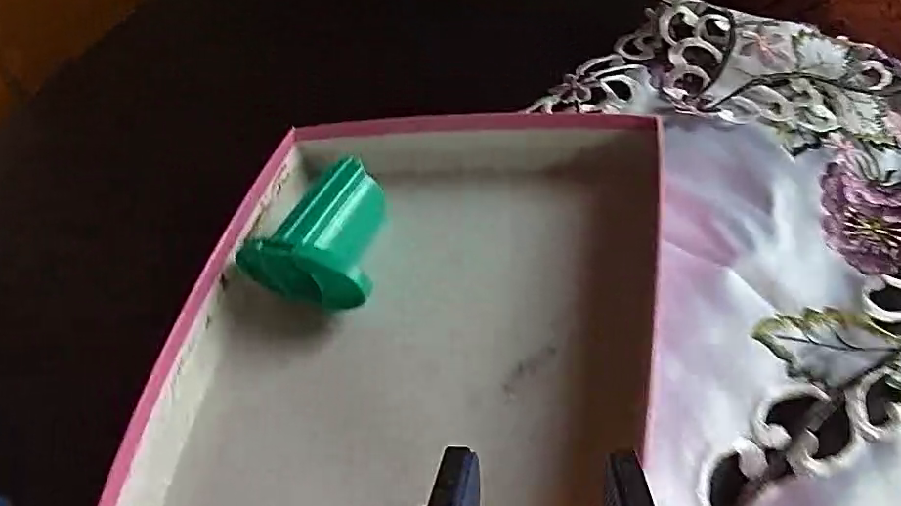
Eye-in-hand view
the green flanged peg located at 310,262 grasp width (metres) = 0.06
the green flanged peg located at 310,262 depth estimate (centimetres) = 22
